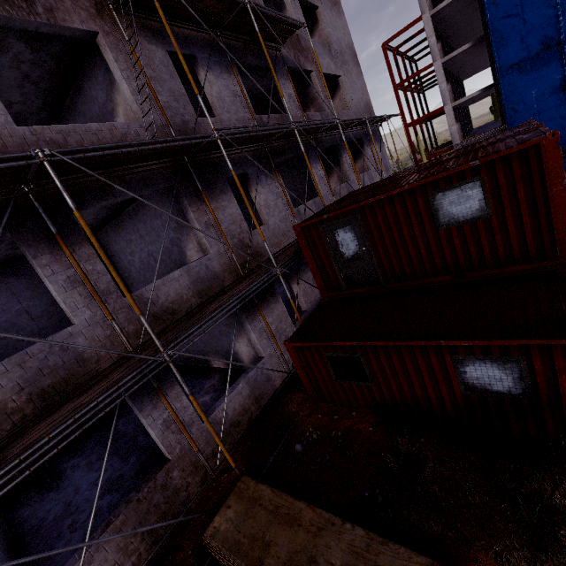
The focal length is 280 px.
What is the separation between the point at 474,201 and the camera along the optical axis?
240 inches

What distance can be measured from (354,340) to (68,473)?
1147 cm

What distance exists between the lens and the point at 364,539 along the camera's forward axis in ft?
13.7

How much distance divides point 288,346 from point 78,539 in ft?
23.9

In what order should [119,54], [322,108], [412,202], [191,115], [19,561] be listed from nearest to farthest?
[19,561], [412,202], [119,54], [191,115], [322,108]

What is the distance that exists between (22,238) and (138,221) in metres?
5.74

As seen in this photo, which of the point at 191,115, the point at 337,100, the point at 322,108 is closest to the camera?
the point at 191,115

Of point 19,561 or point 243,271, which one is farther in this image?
point 243,271

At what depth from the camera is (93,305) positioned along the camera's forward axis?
6.26 meters

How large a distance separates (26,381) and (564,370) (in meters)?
9.22

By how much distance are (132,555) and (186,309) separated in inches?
216

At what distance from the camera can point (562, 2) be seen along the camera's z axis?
2045cm

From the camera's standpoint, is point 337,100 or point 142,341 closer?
point 142,341

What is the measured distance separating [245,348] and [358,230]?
623cm

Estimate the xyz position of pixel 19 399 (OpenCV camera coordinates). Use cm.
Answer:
(-483, 213, 518)

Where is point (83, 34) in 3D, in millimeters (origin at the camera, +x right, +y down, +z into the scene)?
(-4999, -6240, 7094)

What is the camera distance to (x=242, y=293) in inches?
285

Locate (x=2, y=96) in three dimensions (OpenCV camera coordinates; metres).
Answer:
(-8.49, -5.63, 8.55)

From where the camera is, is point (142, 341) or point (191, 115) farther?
point (191, 115)

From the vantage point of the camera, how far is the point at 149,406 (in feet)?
22.4

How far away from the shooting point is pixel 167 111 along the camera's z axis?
27.5 feet

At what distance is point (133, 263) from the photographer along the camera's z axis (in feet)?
42.2

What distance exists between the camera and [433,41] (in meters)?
26.2
